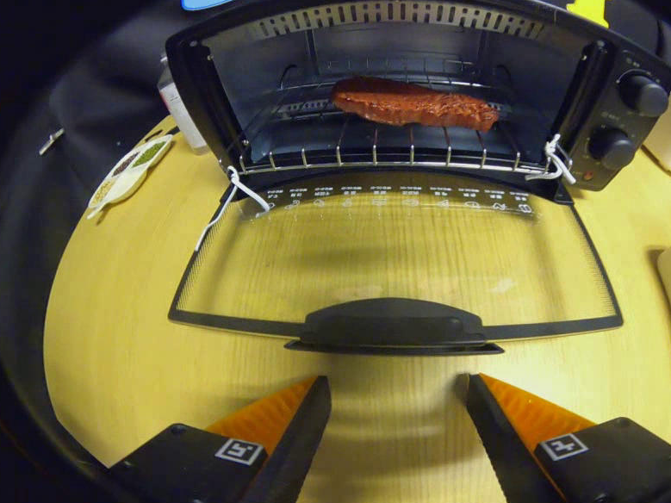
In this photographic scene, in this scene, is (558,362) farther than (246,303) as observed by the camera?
No

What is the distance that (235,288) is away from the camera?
0.646 feet

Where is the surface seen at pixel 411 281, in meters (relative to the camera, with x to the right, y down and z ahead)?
(0.047, 0.021, 0.171)

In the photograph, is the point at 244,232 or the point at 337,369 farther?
the point at 244,232

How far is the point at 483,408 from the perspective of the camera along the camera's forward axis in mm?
95

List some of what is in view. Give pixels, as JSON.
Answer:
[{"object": "pale wooden table", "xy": [119, 357]}]

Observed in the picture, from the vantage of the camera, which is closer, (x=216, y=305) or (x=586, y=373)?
(x=586, y=373)

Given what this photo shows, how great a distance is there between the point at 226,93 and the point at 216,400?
9.52 inches

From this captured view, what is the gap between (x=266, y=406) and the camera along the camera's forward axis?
0.11m

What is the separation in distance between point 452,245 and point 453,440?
0.14 m

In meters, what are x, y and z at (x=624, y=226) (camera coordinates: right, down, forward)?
(0.255, -0.035, 0.153)

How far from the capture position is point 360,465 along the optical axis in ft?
0.38

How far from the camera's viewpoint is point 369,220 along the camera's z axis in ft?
0.67

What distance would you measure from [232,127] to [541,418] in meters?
0.27

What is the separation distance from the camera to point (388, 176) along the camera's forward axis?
227 millimetres

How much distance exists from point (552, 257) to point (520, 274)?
0.115ft

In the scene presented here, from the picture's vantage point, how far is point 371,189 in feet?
0.73

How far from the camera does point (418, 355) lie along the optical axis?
0.14 metres
